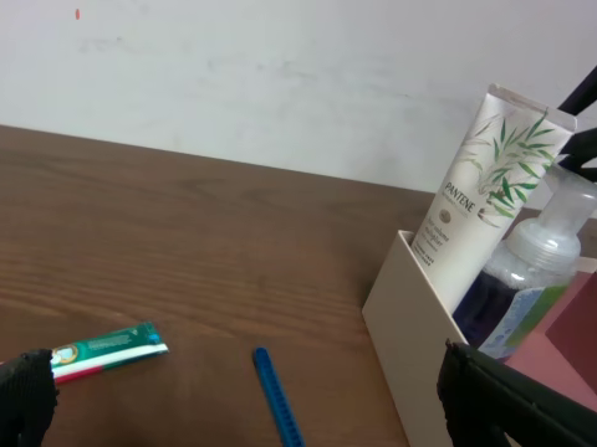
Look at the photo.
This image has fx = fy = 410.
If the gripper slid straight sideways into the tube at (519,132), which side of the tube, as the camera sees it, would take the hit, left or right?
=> Left
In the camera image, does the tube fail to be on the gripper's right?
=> No
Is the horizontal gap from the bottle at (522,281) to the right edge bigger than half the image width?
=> No
